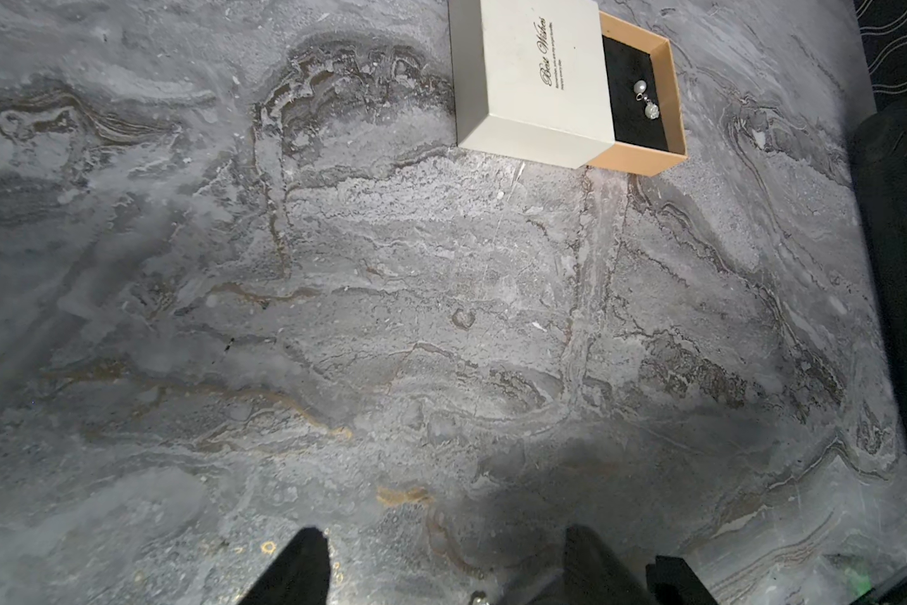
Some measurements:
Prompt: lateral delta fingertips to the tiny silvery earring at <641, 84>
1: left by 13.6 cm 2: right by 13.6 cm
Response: 2: right by 13.6 cm

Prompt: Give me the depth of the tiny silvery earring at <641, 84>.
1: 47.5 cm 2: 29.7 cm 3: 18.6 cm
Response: 2: 29.7 cm

